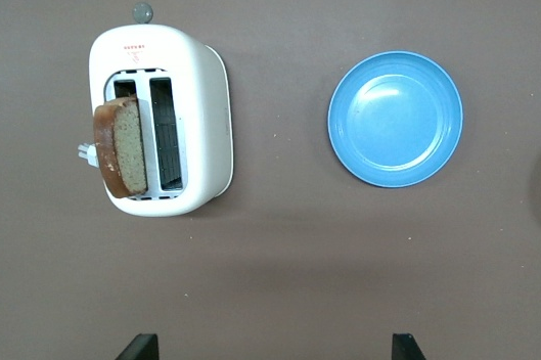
Input: If the toaster were pushed directly away from the centre of the photo, which way would it move in the image, right or left?
Output: left
Input: Drag the toaster horizontally toward the nearest side edge of the frame. Which of its sides is at the back, right or left?
Output: right
